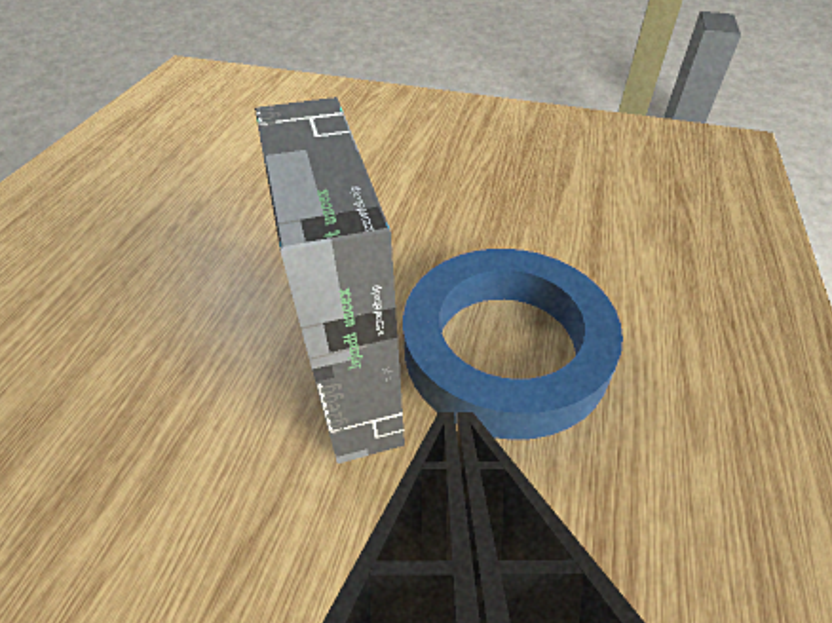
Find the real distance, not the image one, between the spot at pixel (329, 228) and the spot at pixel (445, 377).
116 mm.
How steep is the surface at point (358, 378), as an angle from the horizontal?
90°.
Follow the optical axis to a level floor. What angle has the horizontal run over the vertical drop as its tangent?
43°.
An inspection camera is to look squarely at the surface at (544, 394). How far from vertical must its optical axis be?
0°.
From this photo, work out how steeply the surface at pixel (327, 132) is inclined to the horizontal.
0°.
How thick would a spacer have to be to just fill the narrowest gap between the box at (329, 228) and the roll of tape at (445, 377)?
13 mm.
